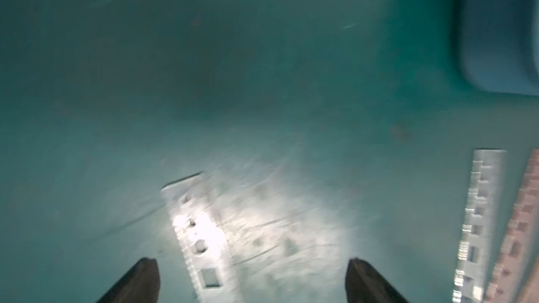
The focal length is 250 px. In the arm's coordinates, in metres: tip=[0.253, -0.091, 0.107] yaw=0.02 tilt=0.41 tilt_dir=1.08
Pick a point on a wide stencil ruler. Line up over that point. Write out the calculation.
Wide stencil ruler: pixel (186, 195)
Going straight down, the gripper lands at: (226, 190)
Gap right in the picture: about -0.029 m
Gap up in the picture: about -0.001 m
Picture right, in the arm's axes = (cos(yaw), sin(yaw)) = (cos(0.02), sin(0.02)) = (1.000, 0.020)
Picture up, in the arm's axes = (-sin(yaw), cos(yaw)) = (-0.020, 1.000)
Move = gap right * picture right + gap up * picture up = -0.029 * (1.000, 0.020) + (-0.001) * (-0.020, 1.000) = (-0.029, -0.002) m
New position = tip + move = (0.253, -0.091) + (-0.029, -0.002) = (0.224, -0.093) m
Distance to move = sqrt((-0.029)^2 + (-0.002)^2) = 0.029 m
Already lined up (within 0.02 m)? 0.029 >= 0.02, so no
